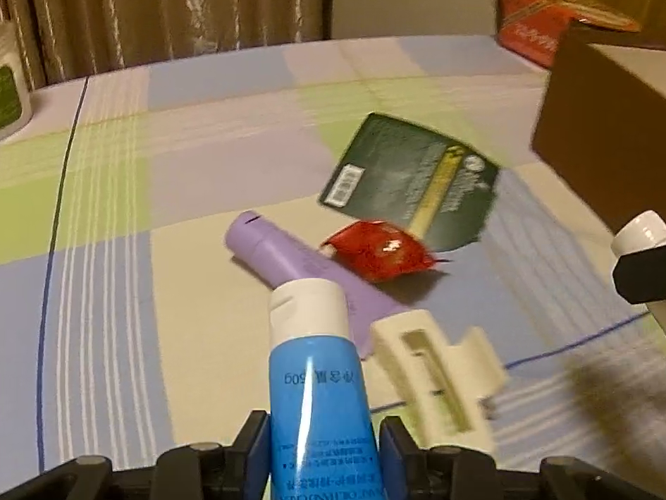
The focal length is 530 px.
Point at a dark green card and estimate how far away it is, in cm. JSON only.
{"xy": [407, 175], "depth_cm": 36.6}
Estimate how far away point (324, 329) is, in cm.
16.6
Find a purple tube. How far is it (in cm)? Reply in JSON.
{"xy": [266, 248], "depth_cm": 30.7}
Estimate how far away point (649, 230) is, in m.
0.176
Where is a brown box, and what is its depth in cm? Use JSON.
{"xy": [641, 124], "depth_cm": 31.0}
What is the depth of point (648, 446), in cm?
24.8
